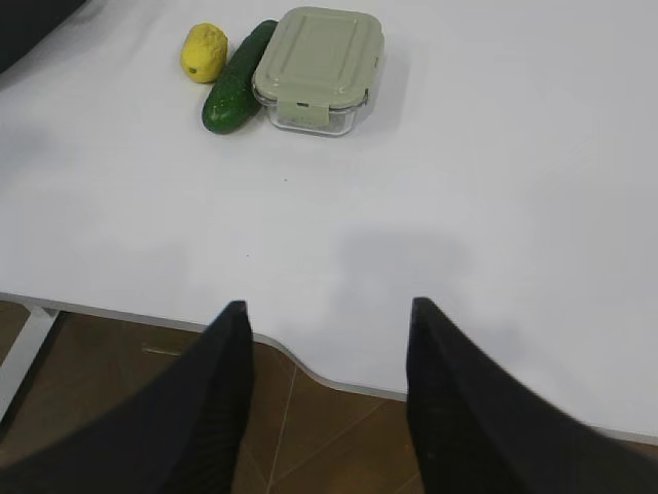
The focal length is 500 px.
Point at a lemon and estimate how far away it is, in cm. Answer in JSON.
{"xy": [205, 50], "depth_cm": 49.9}
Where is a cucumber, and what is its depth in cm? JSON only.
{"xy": [235, 91], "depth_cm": 46.9}
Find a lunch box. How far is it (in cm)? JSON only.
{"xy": [317, 67], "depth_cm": 45.0}
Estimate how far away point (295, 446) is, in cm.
98.0
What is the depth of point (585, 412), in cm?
33.4
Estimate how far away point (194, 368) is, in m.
0.087
